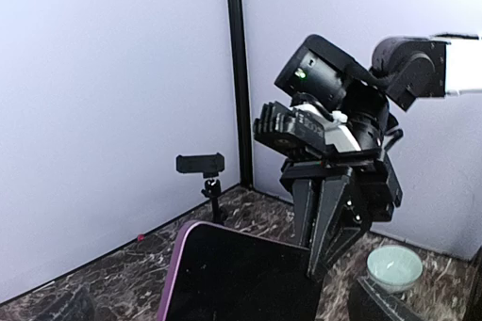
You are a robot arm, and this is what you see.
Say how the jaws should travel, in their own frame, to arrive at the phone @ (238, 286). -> 1.0 cm right, 6.7 cm down, 6.2 cm forward.
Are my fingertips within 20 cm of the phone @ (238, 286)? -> Yep.
